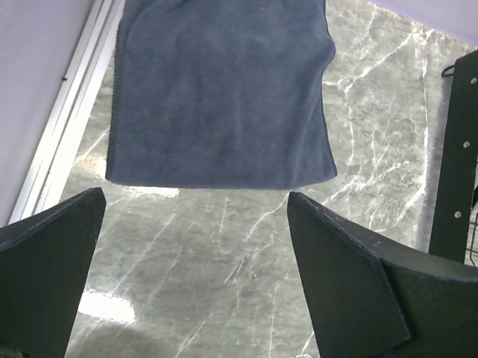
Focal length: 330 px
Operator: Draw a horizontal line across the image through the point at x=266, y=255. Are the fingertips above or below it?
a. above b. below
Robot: a.
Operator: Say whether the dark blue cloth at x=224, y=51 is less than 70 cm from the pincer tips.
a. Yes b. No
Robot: a.
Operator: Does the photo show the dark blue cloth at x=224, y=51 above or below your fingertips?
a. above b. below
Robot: a.
